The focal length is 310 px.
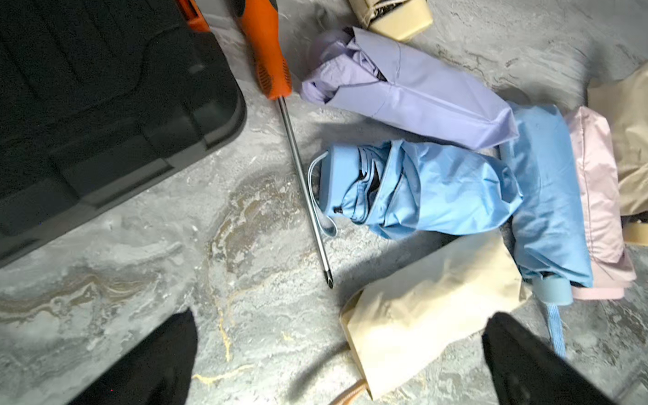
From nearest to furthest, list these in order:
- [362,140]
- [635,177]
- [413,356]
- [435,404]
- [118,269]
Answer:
[118,269] < [413,356] < [362,140] < [435,404] < [635,177]

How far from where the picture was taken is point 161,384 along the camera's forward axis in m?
0.091

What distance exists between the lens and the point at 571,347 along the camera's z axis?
0.351m

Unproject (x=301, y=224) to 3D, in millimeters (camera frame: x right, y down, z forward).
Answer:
(-17, 14, 257)

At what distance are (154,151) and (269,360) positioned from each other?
0.556 feet

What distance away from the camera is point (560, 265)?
284 millimetres

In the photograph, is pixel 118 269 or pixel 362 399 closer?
pixel 118 269

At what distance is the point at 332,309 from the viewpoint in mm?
266

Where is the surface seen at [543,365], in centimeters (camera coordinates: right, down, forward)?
(5.1, 3.4, 7.3)

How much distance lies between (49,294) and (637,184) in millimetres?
542

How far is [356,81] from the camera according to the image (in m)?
0.215

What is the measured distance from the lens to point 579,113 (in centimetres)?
29.0

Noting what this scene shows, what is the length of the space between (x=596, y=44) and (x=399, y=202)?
1.340 feet

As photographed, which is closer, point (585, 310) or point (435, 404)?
point (435, 404)

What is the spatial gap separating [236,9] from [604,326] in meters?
0.506

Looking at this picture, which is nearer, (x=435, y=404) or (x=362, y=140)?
(x=362, y=140)

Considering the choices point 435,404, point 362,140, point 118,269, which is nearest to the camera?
point 118,269

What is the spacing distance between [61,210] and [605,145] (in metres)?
0.435

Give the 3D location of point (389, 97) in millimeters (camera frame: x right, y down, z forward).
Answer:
(51, -76, 224)

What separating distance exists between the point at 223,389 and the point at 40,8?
23.7cm

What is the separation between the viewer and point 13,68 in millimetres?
138

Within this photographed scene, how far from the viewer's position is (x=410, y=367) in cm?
24.4

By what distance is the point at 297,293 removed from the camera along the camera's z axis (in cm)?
25.7
